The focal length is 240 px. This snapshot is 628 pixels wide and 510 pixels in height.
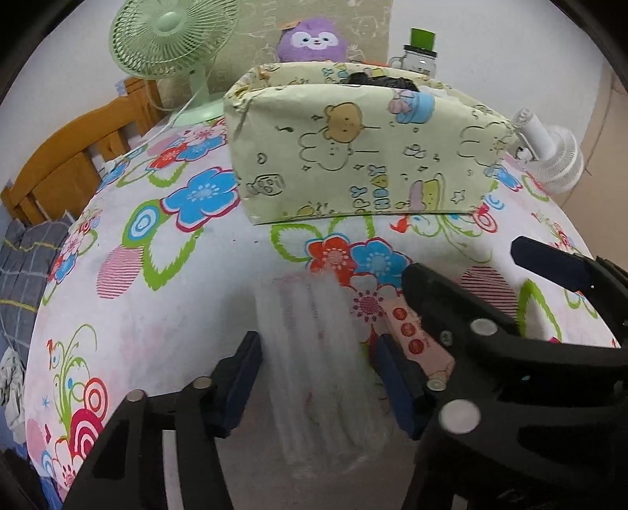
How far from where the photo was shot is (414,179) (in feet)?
0.48

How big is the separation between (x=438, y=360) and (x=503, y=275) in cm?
10.2

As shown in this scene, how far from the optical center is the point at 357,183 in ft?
0.48

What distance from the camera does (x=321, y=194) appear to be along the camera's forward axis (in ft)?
0.49

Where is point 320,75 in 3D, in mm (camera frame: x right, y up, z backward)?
(4, 205, -186)

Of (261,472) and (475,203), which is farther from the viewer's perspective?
(475,203)

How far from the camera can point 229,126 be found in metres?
0.10

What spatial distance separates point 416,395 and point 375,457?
57 millimetres

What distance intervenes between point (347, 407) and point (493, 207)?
0.766ft

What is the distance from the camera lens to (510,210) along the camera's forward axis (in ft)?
0.64

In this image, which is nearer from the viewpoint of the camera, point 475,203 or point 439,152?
point 439,152

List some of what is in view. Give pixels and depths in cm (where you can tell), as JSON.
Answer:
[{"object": "clear plastic pack", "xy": [314, 361]}, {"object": "storage box", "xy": [365, 157], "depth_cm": 12.8}]

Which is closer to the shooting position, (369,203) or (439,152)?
(439,152)

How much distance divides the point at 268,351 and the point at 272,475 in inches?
2.65

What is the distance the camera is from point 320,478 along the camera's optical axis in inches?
3.32

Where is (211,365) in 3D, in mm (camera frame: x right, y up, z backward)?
(-57, -50, -116)

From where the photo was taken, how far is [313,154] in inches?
4.85

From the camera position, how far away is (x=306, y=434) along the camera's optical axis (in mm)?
98
